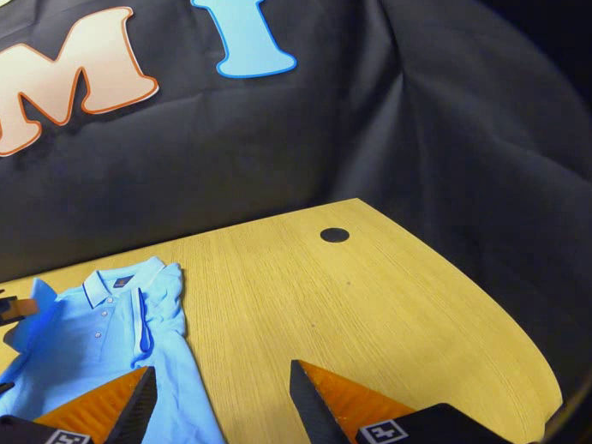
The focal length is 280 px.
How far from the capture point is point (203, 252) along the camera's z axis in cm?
46.0

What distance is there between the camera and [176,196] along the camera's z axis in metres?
0.498

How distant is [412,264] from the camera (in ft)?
1.283

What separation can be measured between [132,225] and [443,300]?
0.565 metres

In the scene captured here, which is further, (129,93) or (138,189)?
(138,189)

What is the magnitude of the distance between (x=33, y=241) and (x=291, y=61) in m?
0.708

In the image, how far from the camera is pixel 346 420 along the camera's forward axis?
0.078 m

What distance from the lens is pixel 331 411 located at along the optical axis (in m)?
0.086

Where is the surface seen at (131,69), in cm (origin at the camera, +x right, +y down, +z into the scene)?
(-26.5, -33.6, 36.3)

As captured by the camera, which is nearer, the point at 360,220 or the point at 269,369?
the point at 269,369

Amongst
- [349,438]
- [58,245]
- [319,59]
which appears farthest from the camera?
[319,59]

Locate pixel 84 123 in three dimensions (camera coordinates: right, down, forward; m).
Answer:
(-0.354, -0.221, 0.353)

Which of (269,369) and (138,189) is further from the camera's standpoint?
(138,189)

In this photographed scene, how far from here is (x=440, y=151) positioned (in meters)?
0.679

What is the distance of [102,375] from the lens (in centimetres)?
20.1

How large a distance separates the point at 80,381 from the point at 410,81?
0.993 metres

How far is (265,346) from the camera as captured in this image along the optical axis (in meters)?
0.266

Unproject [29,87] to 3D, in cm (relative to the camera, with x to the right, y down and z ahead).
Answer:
(-44.2, -31.7, 26.0)

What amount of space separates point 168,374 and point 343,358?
0.596ft

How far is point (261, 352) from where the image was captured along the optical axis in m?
0.259

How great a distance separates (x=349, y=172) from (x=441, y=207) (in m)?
0.327

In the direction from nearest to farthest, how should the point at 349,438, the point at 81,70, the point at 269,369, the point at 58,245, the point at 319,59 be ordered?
the point at 349,438
the point at 269,369
the point at 81,70
the point at 58,245
the point at 319,59

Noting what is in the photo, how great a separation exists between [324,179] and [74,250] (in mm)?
601
